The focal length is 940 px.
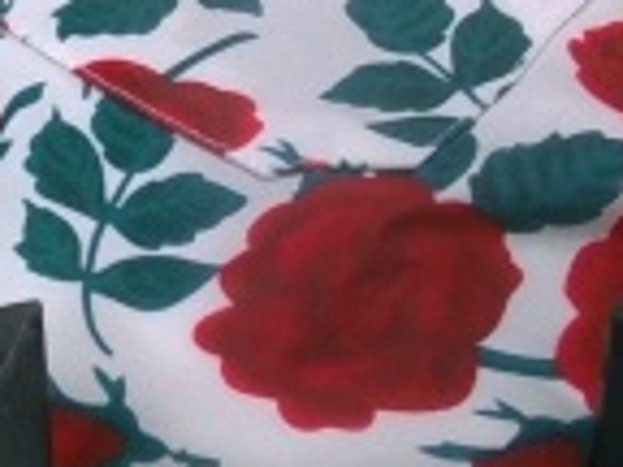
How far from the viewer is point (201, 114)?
0.134 meters

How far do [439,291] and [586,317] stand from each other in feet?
0.060

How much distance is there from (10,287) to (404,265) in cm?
5.0

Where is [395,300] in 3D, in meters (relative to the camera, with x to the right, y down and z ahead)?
(0.010, 0.009, 0.118)

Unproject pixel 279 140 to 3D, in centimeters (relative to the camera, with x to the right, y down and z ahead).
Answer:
(-0.5, -1.3, 13.1)

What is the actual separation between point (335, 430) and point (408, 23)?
0.218 ft

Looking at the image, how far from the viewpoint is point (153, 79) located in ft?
0.451

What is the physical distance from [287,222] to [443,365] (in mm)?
27

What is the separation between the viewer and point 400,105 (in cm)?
13.5

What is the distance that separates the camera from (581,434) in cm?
11.0

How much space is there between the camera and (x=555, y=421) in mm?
111

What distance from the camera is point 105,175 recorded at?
12.7 cm

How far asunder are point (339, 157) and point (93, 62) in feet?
0.131

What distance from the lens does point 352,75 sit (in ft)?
0.455

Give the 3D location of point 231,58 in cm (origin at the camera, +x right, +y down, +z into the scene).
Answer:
(-1.2, -2.5, 14.0)

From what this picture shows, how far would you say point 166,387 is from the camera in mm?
110

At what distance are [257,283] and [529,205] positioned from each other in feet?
0.121

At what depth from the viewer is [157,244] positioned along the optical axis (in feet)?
0.398
